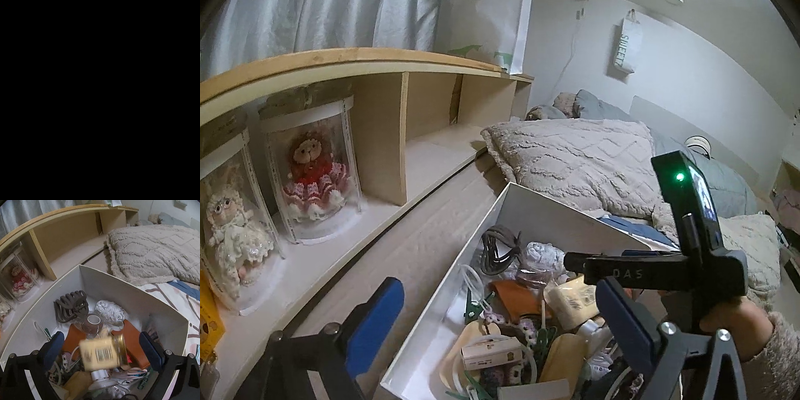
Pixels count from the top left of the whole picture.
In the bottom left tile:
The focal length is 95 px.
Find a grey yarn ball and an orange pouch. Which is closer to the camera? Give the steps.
Grey yarn ball: at (110, 312), depth ≈ 21.7 cm
Orange pouch: at (133, 338), depth ≈ 17.0 cm
Depths: 17.0 < 21.7
Closer: orange pouch
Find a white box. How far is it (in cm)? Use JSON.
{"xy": [132, 298], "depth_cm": 18.3}
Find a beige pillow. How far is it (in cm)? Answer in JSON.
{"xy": [155, 253], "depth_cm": 28.2}
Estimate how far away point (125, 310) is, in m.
0.220
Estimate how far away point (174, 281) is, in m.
0.318
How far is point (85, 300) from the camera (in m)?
0.214
